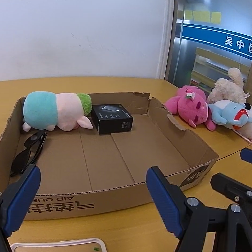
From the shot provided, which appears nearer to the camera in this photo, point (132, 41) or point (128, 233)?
point (128, 233)

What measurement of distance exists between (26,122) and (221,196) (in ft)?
1.71

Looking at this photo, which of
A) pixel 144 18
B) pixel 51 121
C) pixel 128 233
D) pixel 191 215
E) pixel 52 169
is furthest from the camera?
pixel 144 18

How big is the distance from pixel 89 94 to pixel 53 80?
441 mm

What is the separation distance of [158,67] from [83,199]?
3.545ft

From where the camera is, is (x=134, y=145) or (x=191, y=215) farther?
(x=134, y=145)

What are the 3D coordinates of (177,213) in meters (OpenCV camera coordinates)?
(0.029, 0.044, 0.074)

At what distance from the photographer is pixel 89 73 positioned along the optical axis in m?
0.94

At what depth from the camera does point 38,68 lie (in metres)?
0.79

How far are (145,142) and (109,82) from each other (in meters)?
0.54

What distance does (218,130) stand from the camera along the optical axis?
2.006ft

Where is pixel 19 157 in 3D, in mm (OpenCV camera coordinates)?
(-222, 70, 291)

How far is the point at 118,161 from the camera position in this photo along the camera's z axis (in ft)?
1.22

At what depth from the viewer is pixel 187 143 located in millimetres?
411

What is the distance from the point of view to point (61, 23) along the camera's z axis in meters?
0.71

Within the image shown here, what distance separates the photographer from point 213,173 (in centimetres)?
39.2

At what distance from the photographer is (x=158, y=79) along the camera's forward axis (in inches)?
43.66
